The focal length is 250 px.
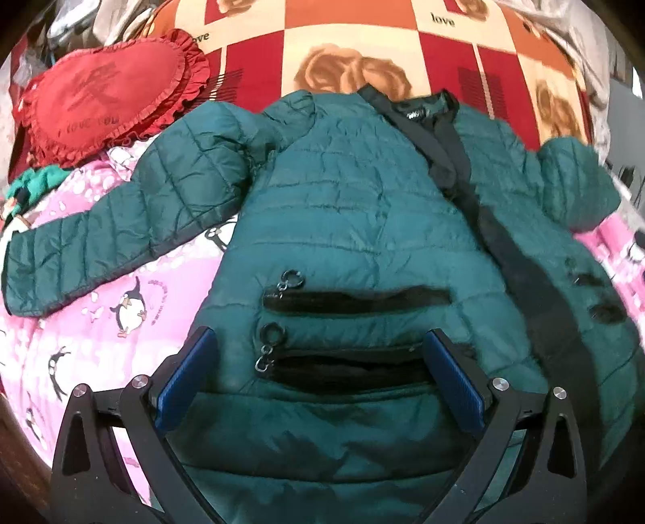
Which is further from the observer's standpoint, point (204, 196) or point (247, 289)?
point (204, 196)

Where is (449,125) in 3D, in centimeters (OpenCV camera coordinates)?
(19.8, -21.3, 29.9)

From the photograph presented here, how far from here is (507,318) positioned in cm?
11.9

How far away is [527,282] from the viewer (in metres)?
0.143

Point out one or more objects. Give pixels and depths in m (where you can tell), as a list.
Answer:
- dark green quilted jacket (355, 210): 0.206 m
- red heart cushion (105, 97)

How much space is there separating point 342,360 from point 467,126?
0.409m

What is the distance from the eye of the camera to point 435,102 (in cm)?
33.0

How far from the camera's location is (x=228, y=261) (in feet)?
0.547

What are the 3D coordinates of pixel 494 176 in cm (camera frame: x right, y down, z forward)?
(25.7, -13.0, 28.2)

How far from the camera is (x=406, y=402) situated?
0.319ft

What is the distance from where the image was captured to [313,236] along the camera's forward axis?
7.21 inches

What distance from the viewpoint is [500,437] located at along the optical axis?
0.041 m

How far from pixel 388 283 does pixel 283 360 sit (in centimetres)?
8.1

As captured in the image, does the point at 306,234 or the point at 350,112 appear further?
the point at 350,112

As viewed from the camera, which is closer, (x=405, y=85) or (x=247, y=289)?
(x=247, y=289)

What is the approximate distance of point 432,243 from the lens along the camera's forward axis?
17.7 centimetres

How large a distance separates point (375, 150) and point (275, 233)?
18.5 cm

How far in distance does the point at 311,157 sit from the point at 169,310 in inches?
8.07
